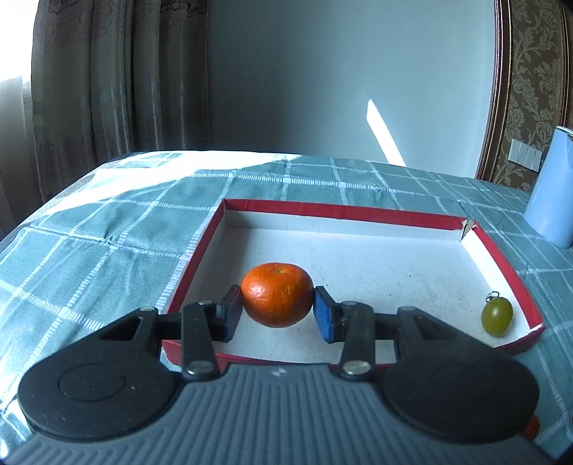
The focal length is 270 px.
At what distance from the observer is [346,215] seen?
0.960 feet

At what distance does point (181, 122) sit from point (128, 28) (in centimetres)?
49.8

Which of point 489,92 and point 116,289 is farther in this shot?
point 489,92

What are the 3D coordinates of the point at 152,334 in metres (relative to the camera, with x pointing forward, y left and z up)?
(0.077, 0.042, -0.036)

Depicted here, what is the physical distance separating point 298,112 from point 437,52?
64.2 centimetres

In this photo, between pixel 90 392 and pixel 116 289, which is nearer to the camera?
pixel 90 392

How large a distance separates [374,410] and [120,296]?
0.227 m

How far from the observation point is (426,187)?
0.467m

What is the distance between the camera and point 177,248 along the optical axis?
0.266 meters

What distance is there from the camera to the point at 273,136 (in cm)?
113.3

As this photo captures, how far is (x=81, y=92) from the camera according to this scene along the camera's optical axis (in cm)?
55.4

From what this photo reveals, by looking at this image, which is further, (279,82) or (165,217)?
(279,82)

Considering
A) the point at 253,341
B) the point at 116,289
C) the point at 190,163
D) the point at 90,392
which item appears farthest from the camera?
the point at 190,163

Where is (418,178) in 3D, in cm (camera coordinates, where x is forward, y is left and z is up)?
(51.1, -29.7, 10.3)

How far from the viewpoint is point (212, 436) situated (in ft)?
0.124

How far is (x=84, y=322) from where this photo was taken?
0.555ft

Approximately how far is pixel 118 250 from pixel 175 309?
0.140m

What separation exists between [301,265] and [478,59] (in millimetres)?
1092

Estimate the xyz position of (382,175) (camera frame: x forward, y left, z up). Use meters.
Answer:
(0.493, -0.202, 0.100)

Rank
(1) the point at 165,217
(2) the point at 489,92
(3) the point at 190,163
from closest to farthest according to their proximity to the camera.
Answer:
1. (1) the point at 165,217
2. (3) the point at 190,163
3. (2) the point at 489,92

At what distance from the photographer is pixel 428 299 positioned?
217 mm

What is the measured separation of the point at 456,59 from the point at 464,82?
0.095 m

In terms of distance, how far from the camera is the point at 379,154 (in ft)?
3.343
